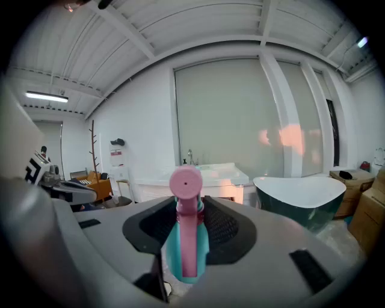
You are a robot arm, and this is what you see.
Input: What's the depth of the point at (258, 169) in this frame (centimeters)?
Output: 107.5 cm
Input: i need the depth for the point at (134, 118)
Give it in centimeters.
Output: 145.6 cm
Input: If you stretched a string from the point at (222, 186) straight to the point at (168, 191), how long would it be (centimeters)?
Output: 45.0 cm
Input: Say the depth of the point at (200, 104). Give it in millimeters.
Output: 1279 mm
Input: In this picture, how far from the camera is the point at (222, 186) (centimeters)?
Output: 62.7 cm
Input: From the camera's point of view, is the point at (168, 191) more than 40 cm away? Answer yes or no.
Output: yes
